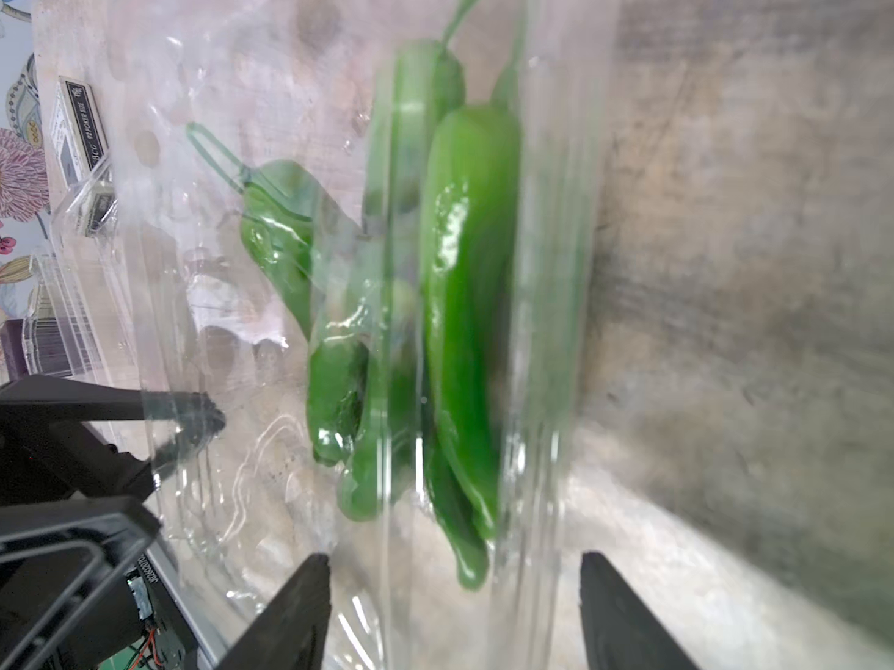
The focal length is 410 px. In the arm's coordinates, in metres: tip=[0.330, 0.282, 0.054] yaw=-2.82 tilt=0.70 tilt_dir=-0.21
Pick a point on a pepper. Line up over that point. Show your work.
Pepper: pixel (458, 306)
Where the gripper would land: (533, 510)
Offset right in the picture ≈ -0.001 m
Offset up in the picture ≈ 0.059 m
Picture right, in the arm's axes = (cos(yaw), sin(yaw)) = (cos(-2.82), sin(-2.82)) = (-0.949, -0.316)
Picture up, in the arm's axes = (-sin(yaw), cos(yaw)) = (0.316, -0.949)
Move = offset right × picture right + offset up × picture up = -0.001 × (-0.949, -0.316) + 0.059 × (0.316, -0.949) = (0.020, -0.056) m
New position = tip + move = (0.330, 0.282) + (0.020, -0.056) = (0.350, 0.226) m
Length of the move = √(0.020² + (-0.056)²) = 0.059 m
Lined up to begin with (within 0.02 m)? 0.059 ≥ 0.02, so no
